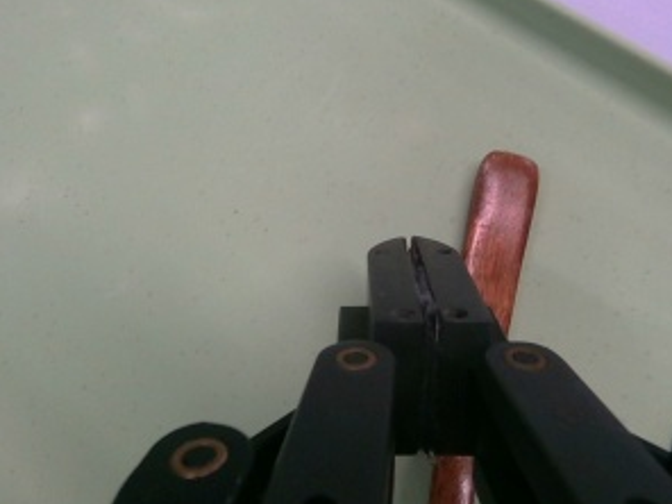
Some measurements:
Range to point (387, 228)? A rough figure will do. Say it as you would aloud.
One hundred thirty-five millimetres.
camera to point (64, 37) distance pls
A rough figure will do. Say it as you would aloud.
One hundred seventy millimetres.
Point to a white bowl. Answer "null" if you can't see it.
null
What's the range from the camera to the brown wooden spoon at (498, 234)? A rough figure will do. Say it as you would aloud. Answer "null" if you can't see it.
One hundred twenty-six millimetres.
